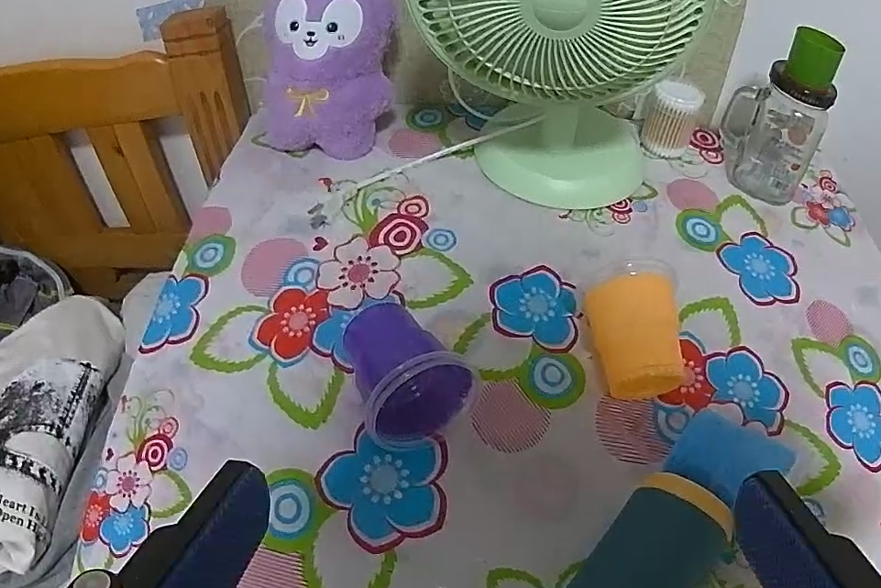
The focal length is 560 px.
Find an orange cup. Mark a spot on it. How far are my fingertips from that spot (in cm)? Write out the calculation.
Where the fingertips would meet: pixel (496, 450), depth ≈ 13.1 cm
Orange cup: pixel (632, 316), depth ≈ 37.0 cm
Ahead = object depth - fingertip depth = 37.0 - 13.1 = 23.9 cm
Right of the fingertips ≈ 9.0 cm
Down from the fingertips ≈ -2.7 cm
Distance = sqrt(ahead^2 + right^2 + down^2) = sqrt(23.9^2 + 9.0^2 + (-2.7)^2) = 25.7 cm
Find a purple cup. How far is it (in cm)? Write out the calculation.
Pixel: (412, 386)
Edges: (343, 333), (448, 424)
Span in the image = sqrt((448 - 343)^2 + (424 - 333)^2) = 139 px
Real span ≈ 9.2 cm
Distance = focal length * real span / span in the image = 560 * 9.2 / 139 = 37.1 cm
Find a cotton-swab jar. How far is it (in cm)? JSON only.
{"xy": [667, 126], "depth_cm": 55.7}
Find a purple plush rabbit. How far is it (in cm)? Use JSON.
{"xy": [326, 22], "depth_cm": 46.3}
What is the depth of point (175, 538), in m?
0.079
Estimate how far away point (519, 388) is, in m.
0.396
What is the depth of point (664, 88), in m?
0.546
